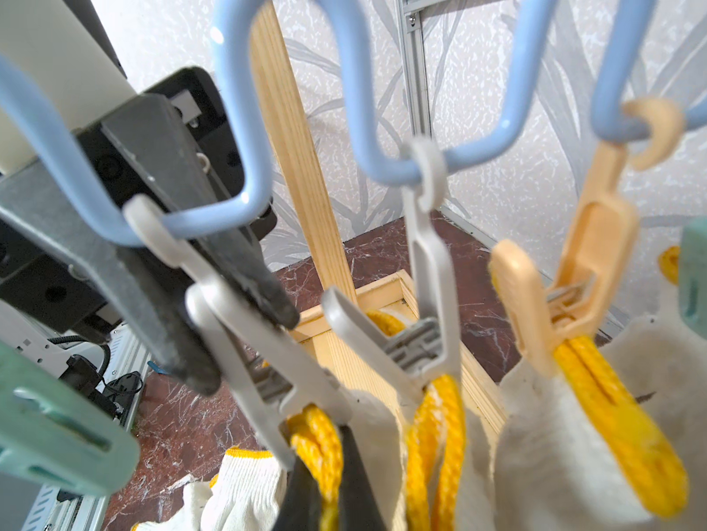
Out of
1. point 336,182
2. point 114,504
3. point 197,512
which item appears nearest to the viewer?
point 197,512

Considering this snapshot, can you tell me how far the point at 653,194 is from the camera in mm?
350

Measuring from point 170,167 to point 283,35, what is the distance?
62.0 centimetres

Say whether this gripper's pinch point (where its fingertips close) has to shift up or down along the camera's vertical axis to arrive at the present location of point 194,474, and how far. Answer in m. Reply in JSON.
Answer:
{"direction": "down", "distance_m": 0.217}

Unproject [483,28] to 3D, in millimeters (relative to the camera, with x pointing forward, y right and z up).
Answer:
(467, 190, 329)

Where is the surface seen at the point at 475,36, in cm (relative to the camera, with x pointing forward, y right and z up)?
(48.8, 18.6, 33.2)

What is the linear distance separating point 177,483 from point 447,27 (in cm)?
78.3

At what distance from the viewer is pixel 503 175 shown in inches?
21.57

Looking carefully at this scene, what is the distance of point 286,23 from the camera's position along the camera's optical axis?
0.552 metres

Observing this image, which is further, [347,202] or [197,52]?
[347,202]

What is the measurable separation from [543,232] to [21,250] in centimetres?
58.9

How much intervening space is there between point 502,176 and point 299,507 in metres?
0.587

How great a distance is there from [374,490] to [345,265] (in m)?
0.358

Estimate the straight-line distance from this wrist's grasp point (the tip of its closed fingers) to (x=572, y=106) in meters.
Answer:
0.467

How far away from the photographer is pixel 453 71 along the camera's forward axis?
1.843ft

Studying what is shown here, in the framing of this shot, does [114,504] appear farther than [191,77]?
Yes

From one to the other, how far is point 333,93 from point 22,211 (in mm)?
649

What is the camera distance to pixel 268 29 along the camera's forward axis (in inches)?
11.03

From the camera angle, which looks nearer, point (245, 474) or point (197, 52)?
point (245, 474)

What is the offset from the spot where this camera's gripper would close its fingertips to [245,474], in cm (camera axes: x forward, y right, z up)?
(23.8, -11.8, -17.3)

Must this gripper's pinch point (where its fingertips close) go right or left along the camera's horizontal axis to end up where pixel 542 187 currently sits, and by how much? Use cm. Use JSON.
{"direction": "right", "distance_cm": 29.0}

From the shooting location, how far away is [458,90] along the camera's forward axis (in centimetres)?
56.9

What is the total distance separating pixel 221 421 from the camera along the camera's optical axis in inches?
17.30

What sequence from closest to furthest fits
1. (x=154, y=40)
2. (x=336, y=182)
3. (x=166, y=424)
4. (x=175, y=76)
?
(x=175, y=76)
(x=166, y=424)
(x=154, y=40)
(x=336, y=182)

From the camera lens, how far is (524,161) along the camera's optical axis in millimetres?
494

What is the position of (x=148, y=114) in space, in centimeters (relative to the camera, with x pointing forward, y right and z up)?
(8.6, -6.3, 4.3)

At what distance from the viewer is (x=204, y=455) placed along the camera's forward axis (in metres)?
0.407
